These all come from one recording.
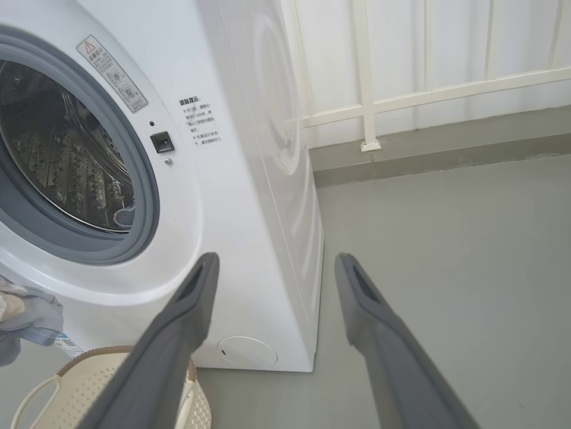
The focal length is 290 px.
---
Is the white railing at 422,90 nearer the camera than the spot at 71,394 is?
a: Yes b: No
b: No
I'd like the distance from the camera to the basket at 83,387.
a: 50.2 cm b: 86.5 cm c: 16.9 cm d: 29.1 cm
a: 50.2 cm
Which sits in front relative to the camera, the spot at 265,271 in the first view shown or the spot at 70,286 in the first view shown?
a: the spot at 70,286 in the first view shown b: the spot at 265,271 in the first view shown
b: the spot at 265,271 in the first view shown
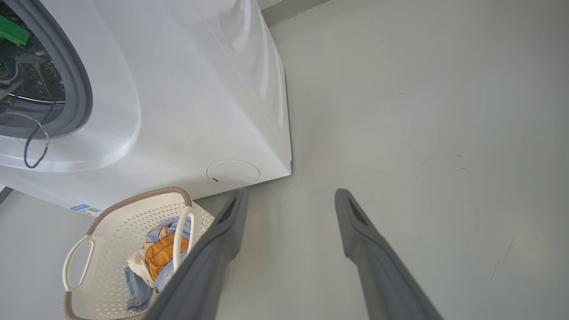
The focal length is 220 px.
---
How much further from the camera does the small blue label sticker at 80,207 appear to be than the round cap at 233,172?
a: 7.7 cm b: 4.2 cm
a: 7.7 cm
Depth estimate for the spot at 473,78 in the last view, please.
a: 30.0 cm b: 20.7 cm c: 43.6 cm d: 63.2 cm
c: 43.6 cm
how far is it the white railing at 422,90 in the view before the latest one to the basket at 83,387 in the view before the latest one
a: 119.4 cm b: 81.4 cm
a: 119.4 cm
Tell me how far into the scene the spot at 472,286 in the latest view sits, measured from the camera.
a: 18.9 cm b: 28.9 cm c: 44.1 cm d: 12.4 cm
b: 28.9 cm
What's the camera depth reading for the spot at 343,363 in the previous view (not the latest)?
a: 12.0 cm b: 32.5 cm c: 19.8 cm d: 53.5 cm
d: 53.5 cm
